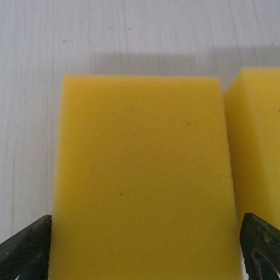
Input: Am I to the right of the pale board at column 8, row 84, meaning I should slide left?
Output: Yes
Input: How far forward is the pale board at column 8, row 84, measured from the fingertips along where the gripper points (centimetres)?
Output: 6 centimetres in the pointing direction.
